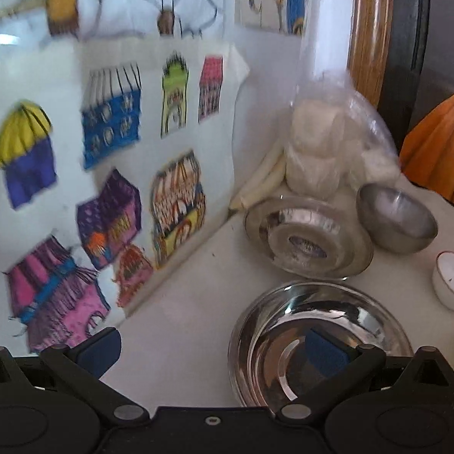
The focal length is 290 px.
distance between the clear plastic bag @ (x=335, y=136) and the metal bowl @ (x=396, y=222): 147 mm
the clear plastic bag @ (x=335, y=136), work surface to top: 166 mm
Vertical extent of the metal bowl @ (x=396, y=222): 47 mm
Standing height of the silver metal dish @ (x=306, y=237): 15 mm
